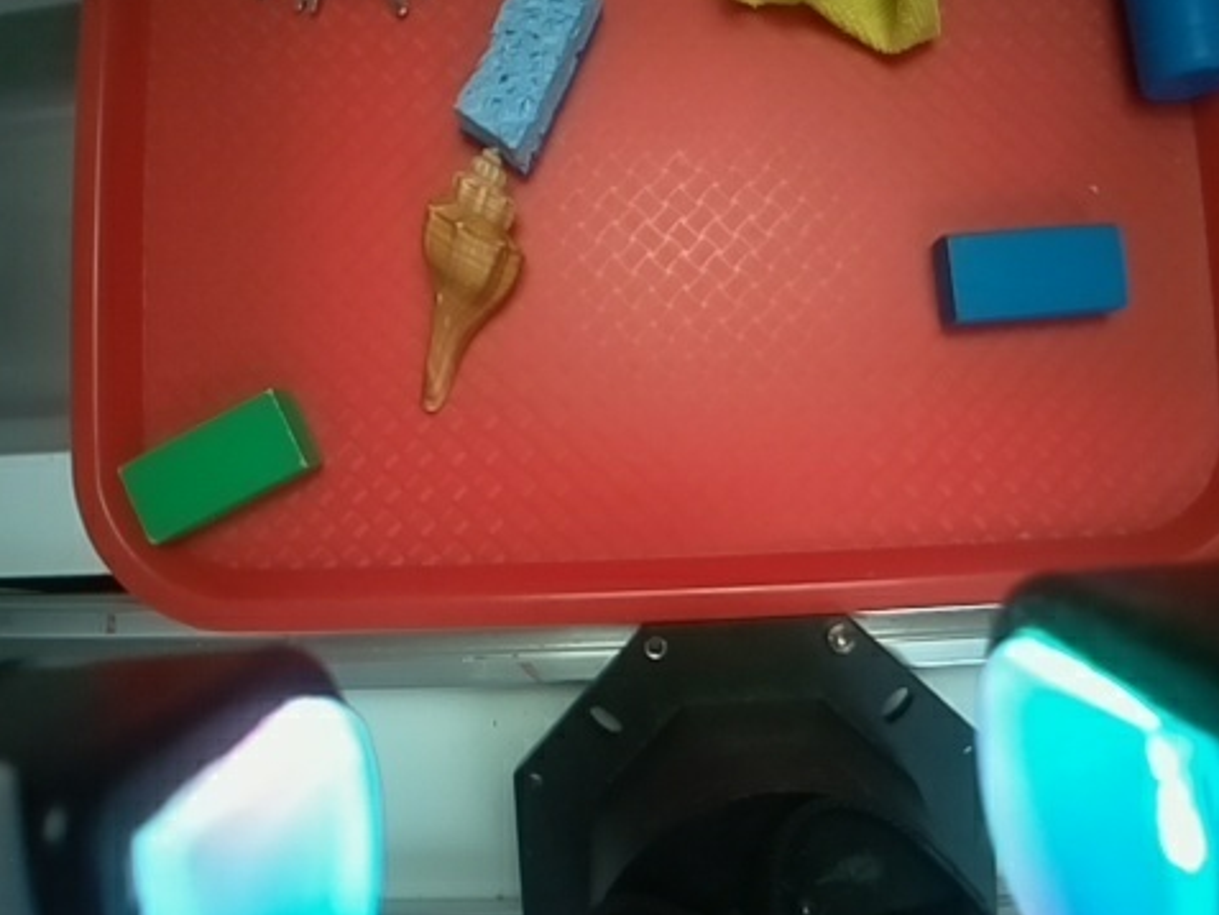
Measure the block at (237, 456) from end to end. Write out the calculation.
Physical size ≈ 6.5 cm
Opposite edges: (136, 508), (305, 423)
Size in pixels = sqrt((305 - 136)^2 + (508 - 423)^2) = 189 px
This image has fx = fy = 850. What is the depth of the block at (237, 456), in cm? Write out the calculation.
Depth = focal length * physical size / size in pixels = 850 * 6.5 / 189 = 29.2 cm
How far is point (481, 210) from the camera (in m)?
0.266
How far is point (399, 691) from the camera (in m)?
0.282
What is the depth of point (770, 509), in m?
0.287
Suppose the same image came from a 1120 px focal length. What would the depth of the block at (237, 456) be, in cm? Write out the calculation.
Depth = focal length * physical size / size in pixels = 1120 * 6.5 / 189 = 38.5 cm
